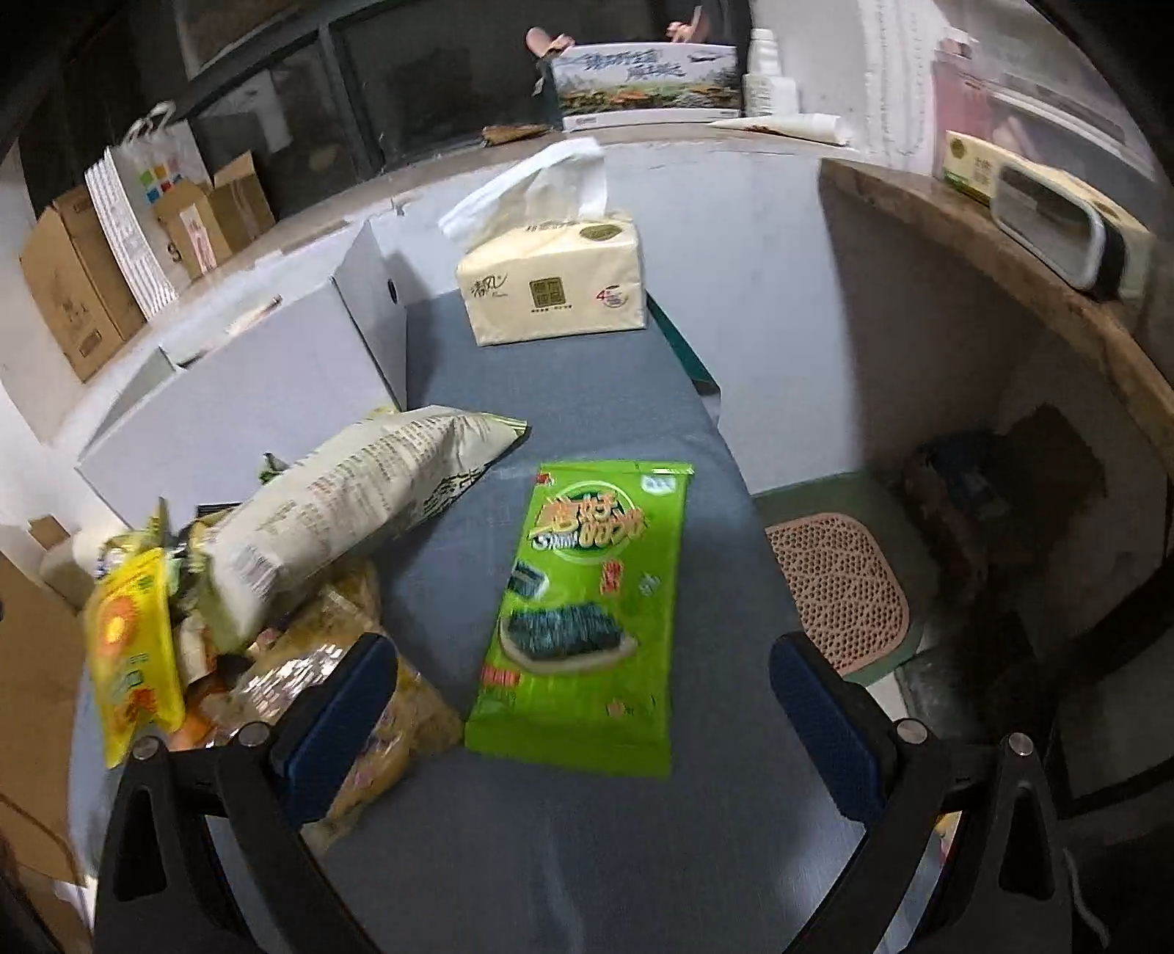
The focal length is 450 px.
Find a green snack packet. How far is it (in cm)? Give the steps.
Position in the image: (580, 650)
Endpoints: (500, 607), (673, 620)
Span in pixels = √((673 − 500)² + (620 − 607)²) = 173 px
True span ≈ 6.9 cm
Depth = focal length × true span / span in pixels = 450 × 6.9 / 173 = 17.9 cm
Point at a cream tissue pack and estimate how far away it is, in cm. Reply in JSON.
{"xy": [552, 263], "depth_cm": 27.9}
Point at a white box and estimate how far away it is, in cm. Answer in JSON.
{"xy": [279, 385], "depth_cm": 23.2}
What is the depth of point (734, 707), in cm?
15.6
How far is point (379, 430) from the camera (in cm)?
20.0
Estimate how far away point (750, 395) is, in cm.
61.2
